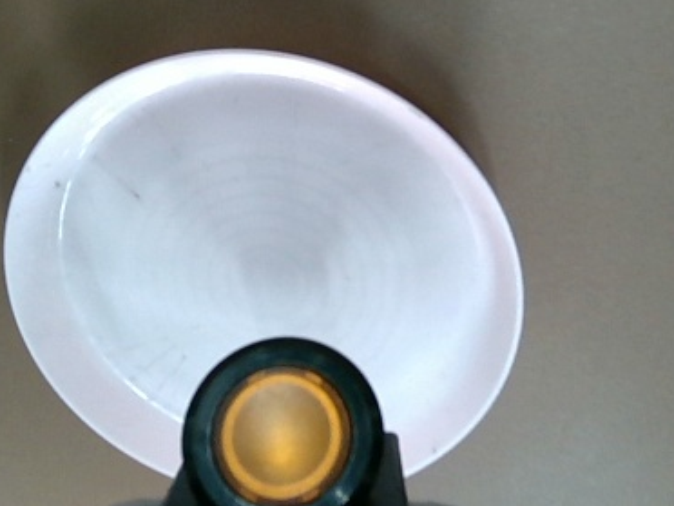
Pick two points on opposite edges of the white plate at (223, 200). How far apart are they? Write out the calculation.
Physical span ~ 17.8 cm
Opposite edges: (6, 264), (517, 260)
Apparent span = sqrt((517 - 6)**2 + (264 - 260)**2) = 511 px
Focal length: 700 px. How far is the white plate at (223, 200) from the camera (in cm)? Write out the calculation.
Depth = focal length * physical span / apparent span = 700 * 17.8 / 511 = 24.4 cm
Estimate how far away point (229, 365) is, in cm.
13.7
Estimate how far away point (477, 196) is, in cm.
22.9
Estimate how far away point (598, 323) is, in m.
0.259
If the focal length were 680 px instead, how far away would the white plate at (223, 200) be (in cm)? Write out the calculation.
Depth = focal length * physical span / apparent span = 680 * 17.8 / 511 = 23.7 cm
